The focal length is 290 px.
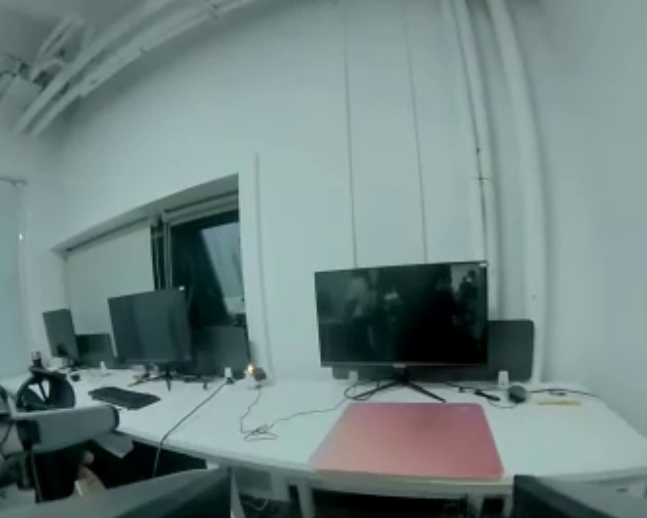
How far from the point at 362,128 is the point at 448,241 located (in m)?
0.655

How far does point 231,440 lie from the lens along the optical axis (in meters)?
0.736

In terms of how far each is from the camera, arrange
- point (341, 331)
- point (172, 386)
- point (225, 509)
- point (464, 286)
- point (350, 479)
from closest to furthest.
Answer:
point (225, 509)
point (350, 479)
point (464, 286)
point (341, 331)
point (172, 386)

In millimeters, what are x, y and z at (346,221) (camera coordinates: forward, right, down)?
(1352, 102, -167)

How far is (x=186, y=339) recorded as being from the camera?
129.8 centimetres

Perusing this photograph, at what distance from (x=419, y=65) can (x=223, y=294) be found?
1613 mm

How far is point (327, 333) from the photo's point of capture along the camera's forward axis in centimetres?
110.1

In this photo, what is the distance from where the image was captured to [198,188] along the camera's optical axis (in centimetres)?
170.8

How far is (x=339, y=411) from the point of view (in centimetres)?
87.2

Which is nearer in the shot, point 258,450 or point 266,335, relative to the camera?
point 258,450

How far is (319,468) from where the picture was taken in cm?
56.1

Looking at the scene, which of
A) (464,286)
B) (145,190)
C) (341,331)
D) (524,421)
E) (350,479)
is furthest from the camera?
(145,190)

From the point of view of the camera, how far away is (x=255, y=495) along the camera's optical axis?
1.390m

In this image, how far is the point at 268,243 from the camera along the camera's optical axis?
58.43 inches

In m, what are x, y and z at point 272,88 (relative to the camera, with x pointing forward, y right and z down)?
(1.576, -0.283, -0.912)

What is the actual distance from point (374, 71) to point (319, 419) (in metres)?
1.536

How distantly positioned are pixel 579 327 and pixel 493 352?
1.351 feet

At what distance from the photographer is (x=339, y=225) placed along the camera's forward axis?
1364 millimetres

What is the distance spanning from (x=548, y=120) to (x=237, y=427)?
169.5 cm

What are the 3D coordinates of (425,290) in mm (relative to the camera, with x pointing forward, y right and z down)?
(971, 345, 99)

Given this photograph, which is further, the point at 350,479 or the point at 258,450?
the point at 258,450

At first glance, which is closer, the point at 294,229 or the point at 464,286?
the point at 464,286

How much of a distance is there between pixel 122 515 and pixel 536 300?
1238 millimetres
